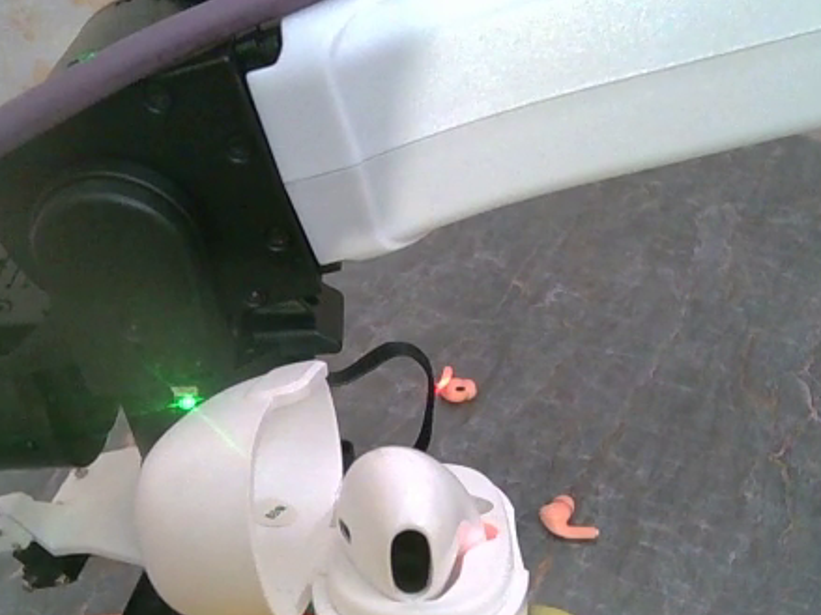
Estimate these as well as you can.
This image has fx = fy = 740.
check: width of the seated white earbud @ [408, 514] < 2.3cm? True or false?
True
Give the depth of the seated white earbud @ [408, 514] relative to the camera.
Approximately 2.5in
